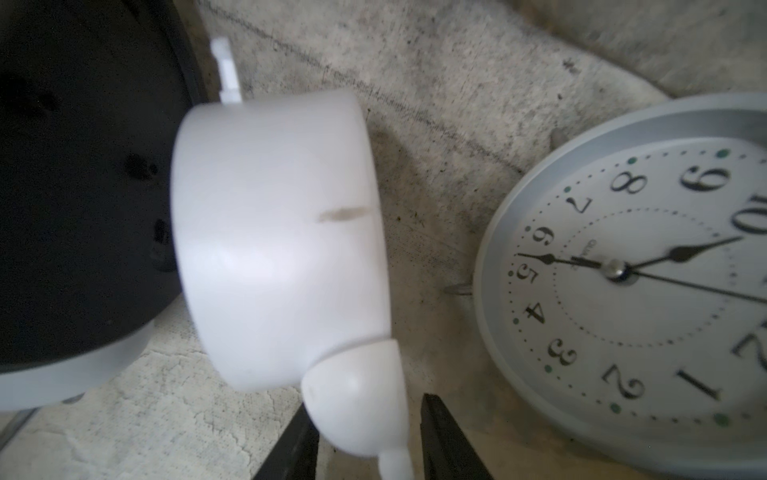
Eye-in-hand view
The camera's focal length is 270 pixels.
Suppose the picture is mirrored top-to-bottom. Is the black-backed grey-rimmed clock located at (x=84, y=207) then to the right or left of the white alarm clock located at (x=273, y=233)? left
Would pulling the white alarm clock located at (x=273, y=233) toward the black-backed grey-rimmed clock located at (x=84, y=207) mean dragging it to the left in the image? yes
